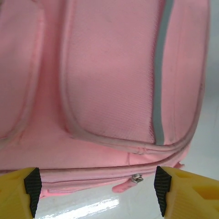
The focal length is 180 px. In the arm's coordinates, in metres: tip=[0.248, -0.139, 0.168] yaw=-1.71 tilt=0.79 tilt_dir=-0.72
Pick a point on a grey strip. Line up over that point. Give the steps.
Grey strip: pixel (158, 82)
Spot straight below the gripper: (65, 165)
Gap right in the picture ≈ 0.083 m
Gap up in the picture ≈ 0.073 m
Picture right, in the arm's axes = (cos(yaw), sin(yaw)) = (cos(-1.71), sin(-1.71)) = (-0.139, -0.990)
Picture up, in the arm's axes = (-sin(yaw), cos(yaw)) = (0.990, -0.139)
Move = gap right * picture right + gap up * picture up = 0.083 * (-0.139, -0.990) + 0.073 * (0.990, -0.139) = (0.061, -0.092) m
Target = tip + move = (0.248, -0.139) + (0.061, -0.092) = (0.309, -0.231) m
Length of the move = sqrt(0.061^2 + (-0.092)^2) = 0.110 m
Lined up before moving (within 0.02 m)? 0.110 >= 0.02, so no
